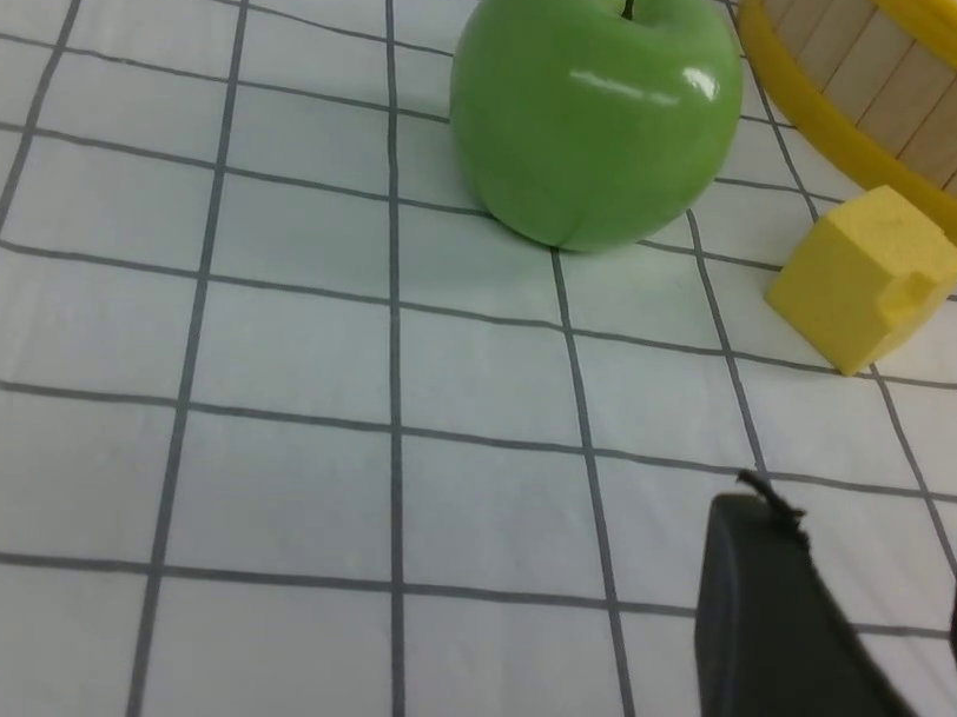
### If your gaze crosses the photo side to side and lands on the yellow cube at x=872, y=273 earlier than the green apple, which edge is it heading toward, left or right?
left

### From the camera's view, which of the two is not the rightmost: the yellow cube at x=872, y=273 or the green apple?
the green apple

### A puck slides from the basket at x=945, y=106 horizontally toward the right border of the image. Will it go over the image's central vertical line?
no

